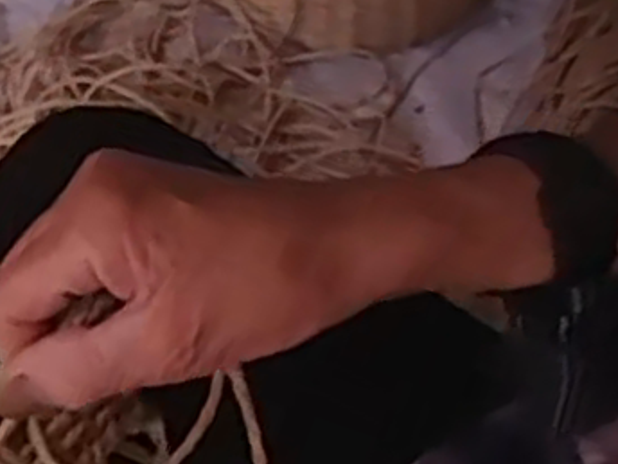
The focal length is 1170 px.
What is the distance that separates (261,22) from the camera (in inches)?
46.46

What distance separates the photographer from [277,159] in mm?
1123

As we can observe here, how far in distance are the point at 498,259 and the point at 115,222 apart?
0.123m

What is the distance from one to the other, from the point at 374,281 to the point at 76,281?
90 mm

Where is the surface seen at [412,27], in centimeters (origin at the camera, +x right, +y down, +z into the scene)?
(10.6, -21.2, 121.4)

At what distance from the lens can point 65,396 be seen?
345 millimetres

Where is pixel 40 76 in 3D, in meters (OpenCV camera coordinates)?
(-0.263, -0.151, 1.116)

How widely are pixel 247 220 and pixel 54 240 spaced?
0.057 metres

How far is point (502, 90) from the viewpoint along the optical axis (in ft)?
3.791

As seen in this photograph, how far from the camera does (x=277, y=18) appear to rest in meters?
1.168

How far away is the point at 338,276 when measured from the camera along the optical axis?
1.169ft

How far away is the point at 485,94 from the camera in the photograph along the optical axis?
116.0cm

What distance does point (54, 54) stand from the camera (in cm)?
111.1

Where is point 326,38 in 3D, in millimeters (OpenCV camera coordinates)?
(17, -198, 1196)

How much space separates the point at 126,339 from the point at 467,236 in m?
0.110

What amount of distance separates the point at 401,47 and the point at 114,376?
93.1 cm

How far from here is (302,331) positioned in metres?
0.358
